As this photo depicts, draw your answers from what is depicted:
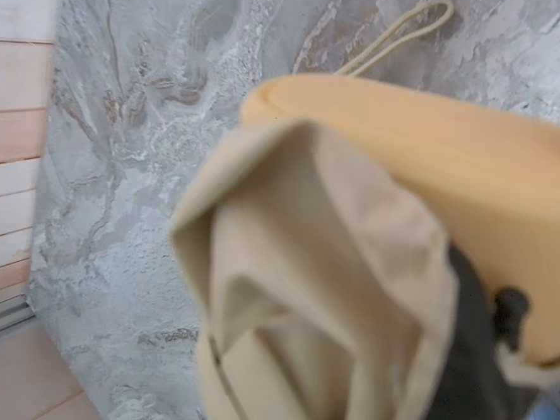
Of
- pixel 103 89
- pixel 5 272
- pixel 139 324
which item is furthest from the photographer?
pixel 5 272

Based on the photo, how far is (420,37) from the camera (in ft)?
0.559

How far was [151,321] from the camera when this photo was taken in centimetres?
41.8

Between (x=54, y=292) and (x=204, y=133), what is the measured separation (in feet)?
1.250

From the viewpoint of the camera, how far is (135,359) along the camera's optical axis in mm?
469

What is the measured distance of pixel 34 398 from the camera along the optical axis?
24.53 inches

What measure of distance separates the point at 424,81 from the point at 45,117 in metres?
0.379

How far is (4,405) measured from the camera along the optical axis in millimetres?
608

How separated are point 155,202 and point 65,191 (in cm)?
15.3

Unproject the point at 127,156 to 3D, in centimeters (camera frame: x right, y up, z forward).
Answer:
(-11.2, 3.7, 36.0)

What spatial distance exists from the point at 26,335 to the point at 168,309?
372mm

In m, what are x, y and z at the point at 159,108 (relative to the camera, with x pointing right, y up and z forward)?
(-0.076, 0.063, 0.312)

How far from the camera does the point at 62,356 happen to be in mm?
657

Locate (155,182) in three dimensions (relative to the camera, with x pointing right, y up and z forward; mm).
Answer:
(-88, 18, 344)

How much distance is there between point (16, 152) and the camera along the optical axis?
0.483 m

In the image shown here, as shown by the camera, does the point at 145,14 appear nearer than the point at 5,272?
Yes

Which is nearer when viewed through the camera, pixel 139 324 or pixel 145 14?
pixel 145 14

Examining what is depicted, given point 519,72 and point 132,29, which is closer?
point 519,72

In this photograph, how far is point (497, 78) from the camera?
15.2 cm

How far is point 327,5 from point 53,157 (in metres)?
0.343

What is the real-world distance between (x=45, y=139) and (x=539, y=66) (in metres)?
0.437

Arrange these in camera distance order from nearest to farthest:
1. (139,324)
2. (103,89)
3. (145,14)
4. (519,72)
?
(519,72), (145,14), (103,89), (139,324)

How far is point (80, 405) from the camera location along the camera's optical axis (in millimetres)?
635
